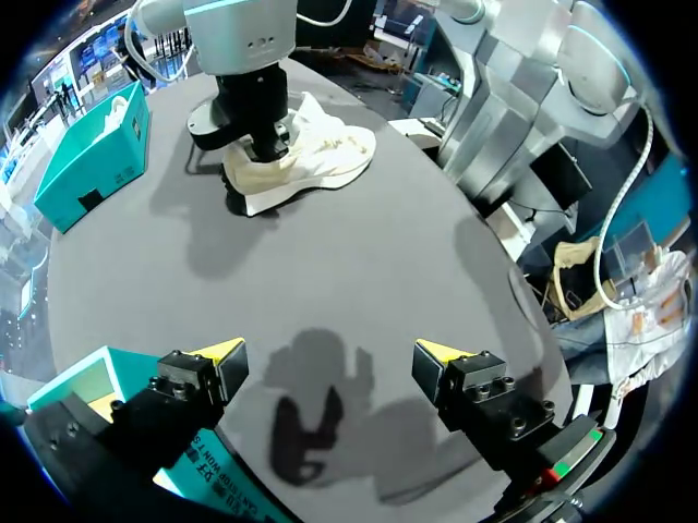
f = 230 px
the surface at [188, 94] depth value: 50 centimetres
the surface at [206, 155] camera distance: 38 centimetres
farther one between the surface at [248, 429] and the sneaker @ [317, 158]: the sneaker @ [317, 158]
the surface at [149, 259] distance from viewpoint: 28 centimetres
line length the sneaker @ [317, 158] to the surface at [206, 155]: 26 centimetres
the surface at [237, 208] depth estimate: 34 centimetres
